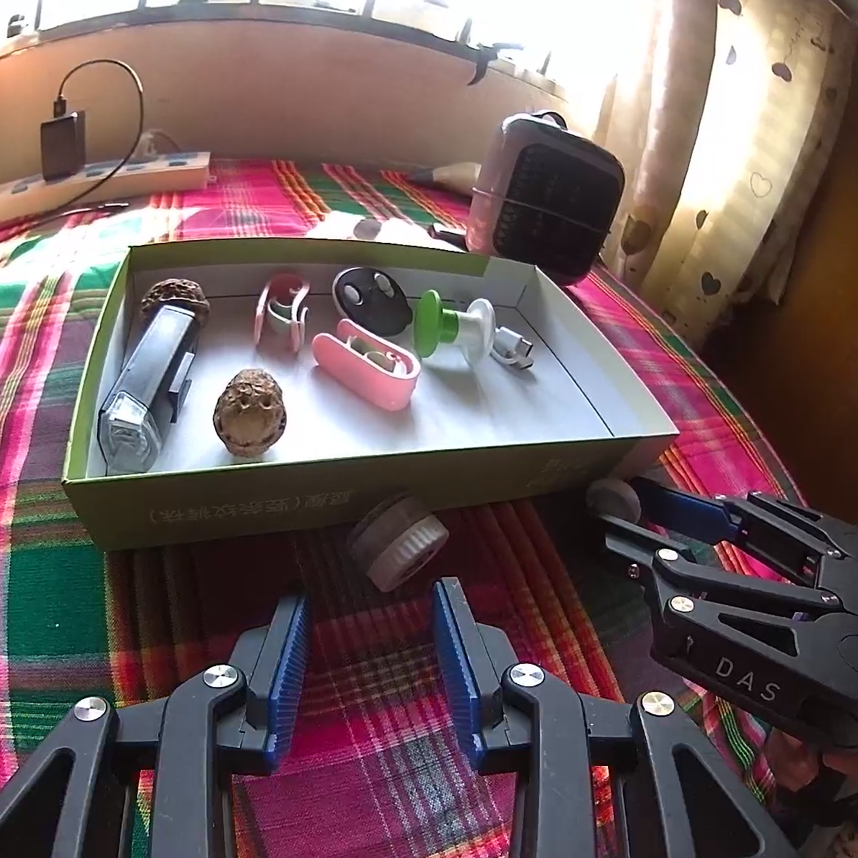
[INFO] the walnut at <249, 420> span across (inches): 1.0
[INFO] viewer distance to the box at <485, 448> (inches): 5.1
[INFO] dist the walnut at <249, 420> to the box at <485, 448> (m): 0.073
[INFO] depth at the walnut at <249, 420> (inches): 5.2
